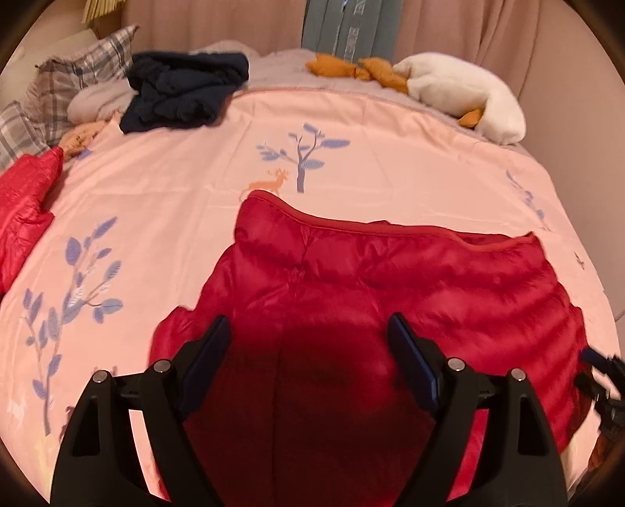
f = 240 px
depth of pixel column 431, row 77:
495 mm.
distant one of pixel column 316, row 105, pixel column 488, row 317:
Pixel column 316, row 105.
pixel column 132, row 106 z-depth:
371 mm.
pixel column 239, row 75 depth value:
408 mm.
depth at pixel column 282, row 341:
114 mm.
